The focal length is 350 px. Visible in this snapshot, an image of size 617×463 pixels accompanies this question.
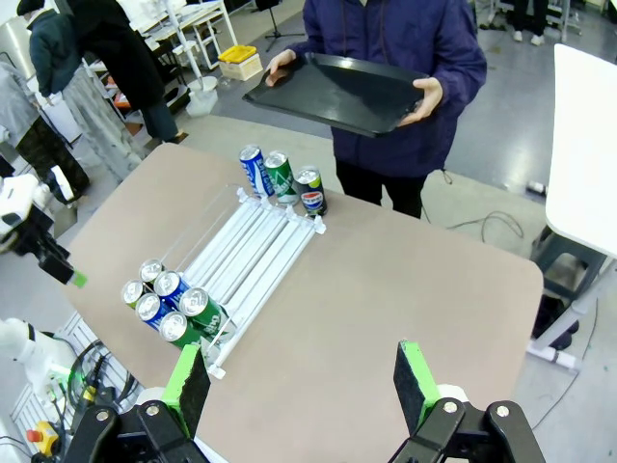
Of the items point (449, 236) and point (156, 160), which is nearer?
point (449, 236)

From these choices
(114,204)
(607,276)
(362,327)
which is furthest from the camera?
(114,204)

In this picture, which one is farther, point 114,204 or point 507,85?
point 507,85

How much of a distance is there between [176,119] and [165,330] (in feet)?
9.39

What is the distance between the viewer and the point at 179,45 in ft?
9.67

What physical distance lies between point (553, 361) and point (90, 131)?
290.9 centimetres

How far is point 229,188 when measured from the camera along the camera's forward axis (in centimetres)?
88.9

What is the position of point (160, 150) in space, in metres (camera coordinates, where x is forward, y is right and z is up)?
(1.086, -0.503, 0.301)

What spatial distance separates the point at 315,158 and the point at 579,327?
179.7 cm

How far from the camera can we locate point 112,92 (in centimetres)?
294.5

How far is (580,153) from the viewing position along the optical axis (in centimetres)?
73.9

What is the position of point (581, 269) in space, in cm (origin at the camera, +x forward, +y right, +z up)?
(138.8, 137.1, -14.7)

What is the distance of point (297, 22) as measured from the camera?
3.72 meters

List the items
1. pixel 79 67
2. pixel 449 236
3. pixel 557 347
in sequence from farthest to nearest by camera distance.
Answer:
pixel 79 67, pixel 557 347, pixel 449 236

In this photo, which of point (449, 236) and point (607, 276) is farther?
point (607, 276)

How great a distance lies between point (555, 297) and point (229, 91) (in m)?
2.99

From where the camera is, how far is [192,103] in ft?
8.97

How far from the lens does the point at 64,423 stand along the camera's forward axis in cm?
69.7

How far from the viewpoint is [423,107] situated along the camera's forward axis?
59.0cm

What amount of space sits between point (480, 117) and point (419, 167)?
5.446 ft

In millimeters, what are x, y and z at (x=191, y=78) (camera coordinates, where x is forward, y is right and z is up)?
(3142, -1190, 1627)

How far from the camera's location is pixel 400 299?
625 millimetres

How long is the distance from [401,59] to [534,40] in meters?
3.36
